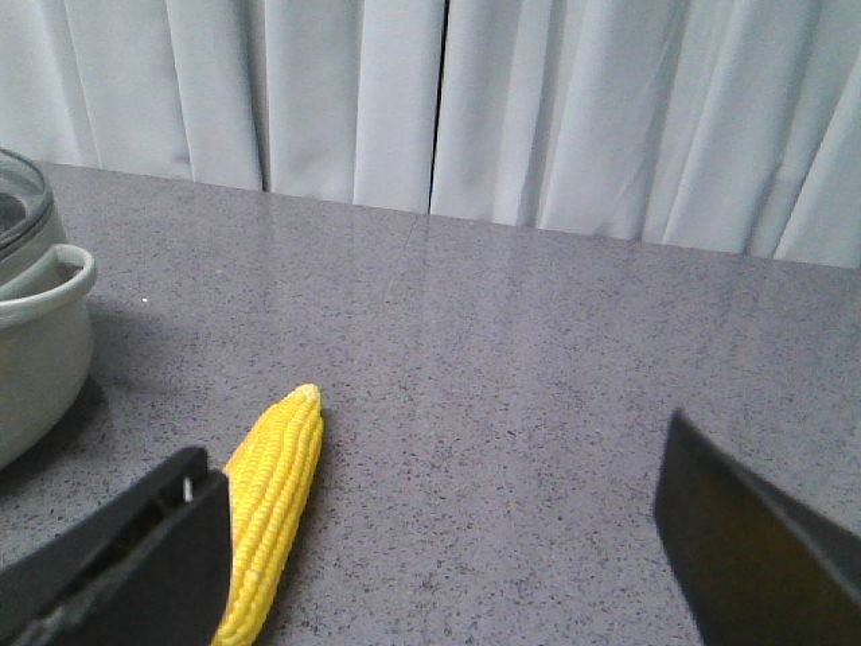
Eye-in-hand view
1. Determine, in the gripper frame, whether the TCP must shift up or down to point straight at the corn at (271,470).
You'd move down.
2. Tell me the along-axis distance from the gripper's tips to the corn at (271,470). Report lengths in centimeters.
It's 19.9 centimeters.
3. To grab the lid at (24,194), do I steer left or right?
My answer: left.
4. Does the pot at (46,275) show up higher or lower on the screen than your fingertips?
The pot at (46,275) is higher in the image.
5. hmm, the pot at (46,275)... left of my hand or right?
Hmm, left.
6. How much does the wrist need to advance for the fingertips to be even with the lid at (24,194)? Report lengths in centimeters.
30.7 centimeters or so.
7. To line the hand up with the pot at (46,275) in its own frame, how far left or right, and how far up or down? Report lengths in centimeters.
The gripper should go 21.1 centimeters to the left and 4.0 centimeters down.
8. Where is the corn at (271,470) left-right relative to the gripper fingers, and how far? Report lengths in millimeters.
Something like 86 millimeters to the left.
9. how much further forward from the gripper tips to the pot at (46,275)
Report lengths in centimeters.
Roughly 24.6 centimeters ahead of the tips.
